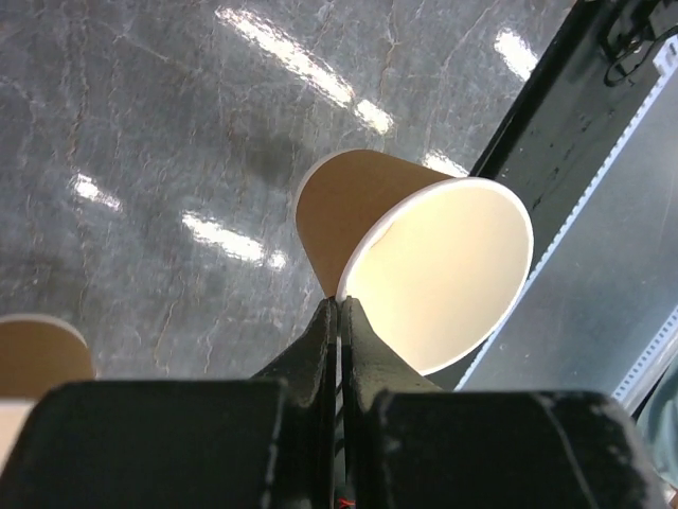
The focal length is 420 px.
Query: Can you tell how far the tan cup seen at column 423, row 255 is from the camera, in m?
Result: 0.208 m
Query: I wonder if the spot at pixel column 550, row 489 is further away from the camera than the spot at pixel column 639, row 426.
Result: no
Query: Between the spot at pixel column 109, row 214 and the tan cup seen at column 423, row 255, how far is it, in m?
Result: 0.173 m
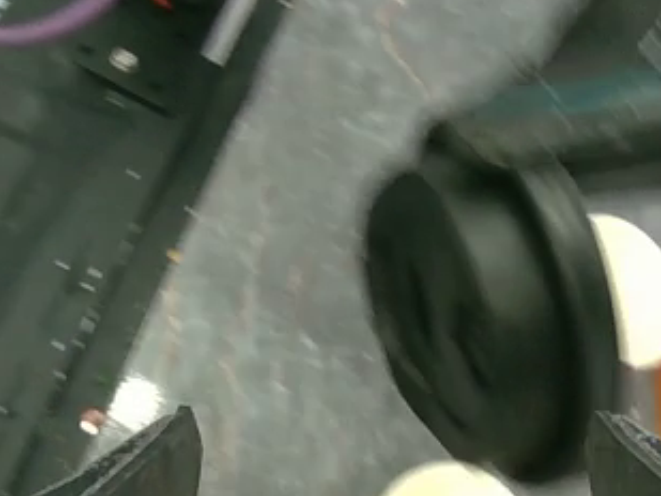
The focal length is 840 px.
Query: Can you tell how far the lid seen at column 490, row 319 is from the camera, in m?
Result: 0.149 m
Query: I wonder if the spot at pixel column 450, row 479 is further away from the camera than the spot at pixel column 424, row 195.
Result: yes
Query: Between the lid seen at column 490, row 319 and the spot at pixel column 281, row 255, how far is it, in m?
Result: 0.345 m
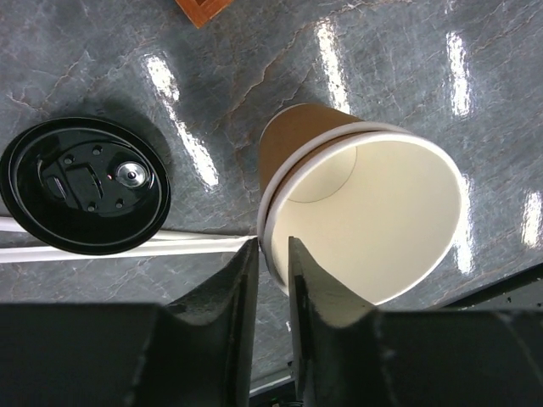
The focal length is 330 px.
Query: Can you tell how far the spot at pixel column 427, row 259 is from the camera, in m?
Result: 0.161 m
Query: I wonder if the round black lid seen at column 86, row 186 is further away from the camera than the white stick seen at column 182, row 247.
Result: no
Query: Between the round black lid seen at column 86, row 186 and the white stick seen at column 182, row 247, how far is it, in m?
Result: 0.076 m
